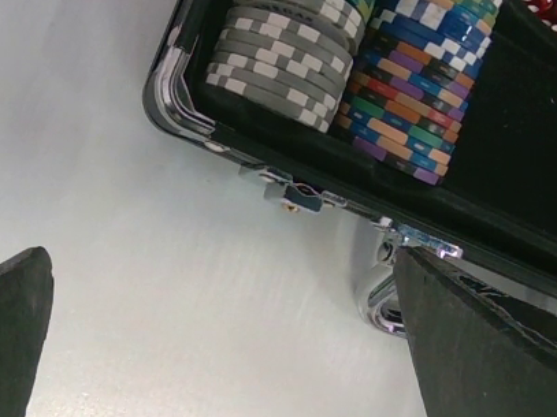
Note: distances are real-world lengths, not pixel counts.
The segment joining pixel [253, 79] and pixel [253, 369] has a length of 0.104 meters.
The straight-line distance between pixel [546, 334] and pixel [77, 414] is 0.145 meters.
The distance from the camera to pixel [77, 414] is 0.183 meters.
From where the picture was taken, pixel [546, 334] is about 0.093 meters away.
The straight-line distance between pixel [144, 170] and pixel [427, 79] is 0.091 meters.
